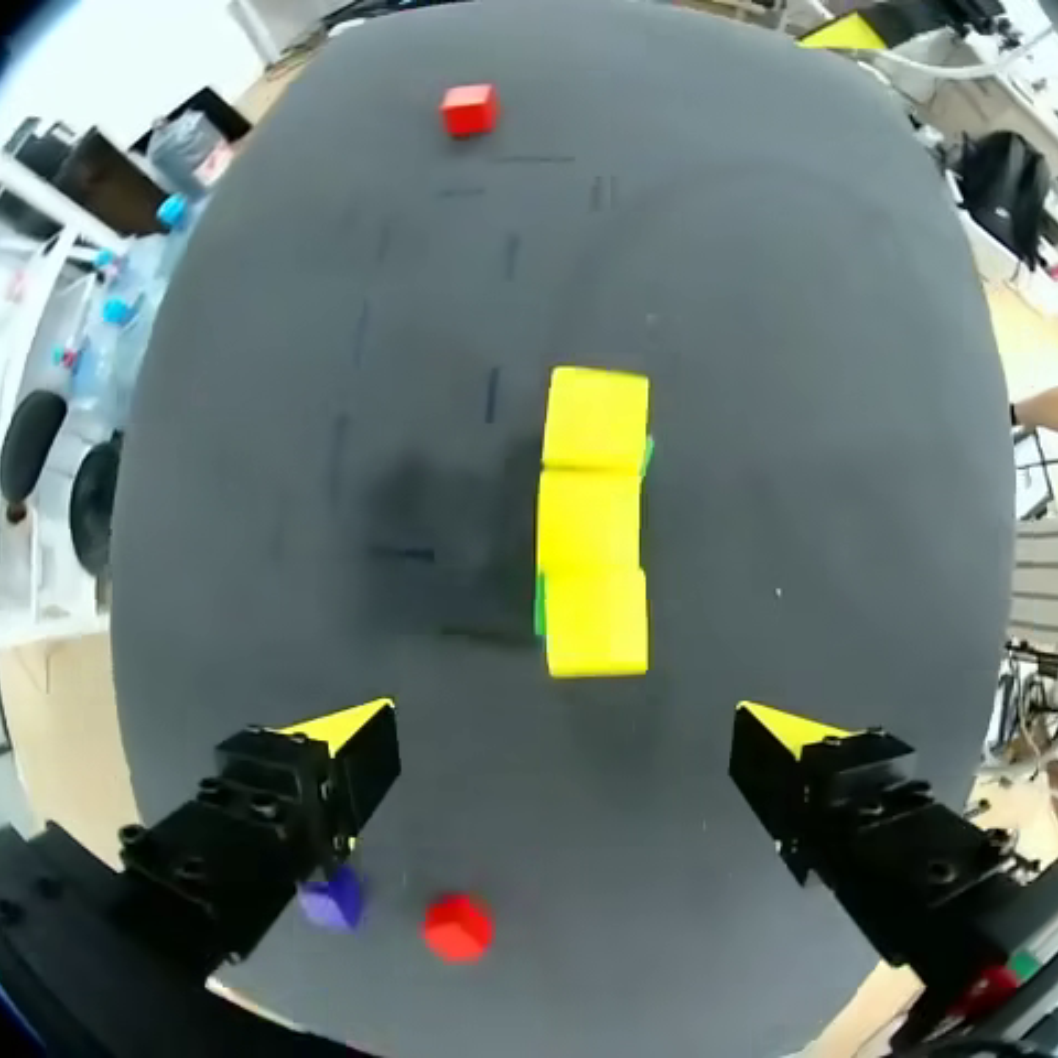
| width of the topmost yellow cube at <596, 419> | 3.1 cm |
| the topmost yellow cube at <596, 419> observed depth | 13.9 cm |
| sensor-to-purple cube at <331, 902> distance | 19.1 cm |
